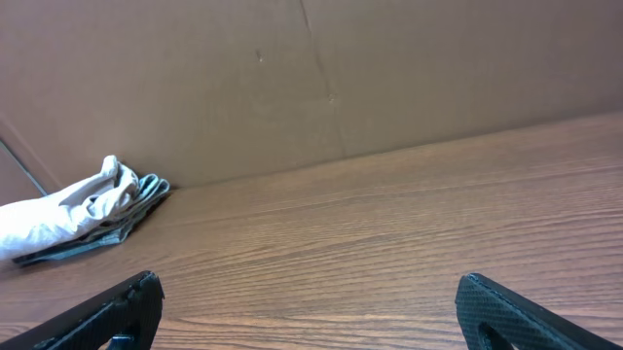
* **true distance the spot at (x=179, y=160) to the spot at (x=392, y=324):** 0.605 meters
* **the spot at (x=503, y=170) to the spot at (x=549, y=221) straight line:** 0.124 meters
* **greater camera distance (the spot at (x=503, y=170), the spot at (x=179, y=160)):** the spot at (x=179, y=160)
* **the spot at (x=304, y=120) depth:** 0.620 meters
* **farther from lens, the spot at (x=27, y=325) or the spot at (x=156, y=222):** the spot at (x=156, y=222)
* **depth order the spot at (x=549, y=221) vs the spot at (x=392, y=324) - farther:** the spot at (x=549, y=221)
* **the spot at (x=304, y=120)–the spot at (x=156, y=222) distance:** 0.366 meters
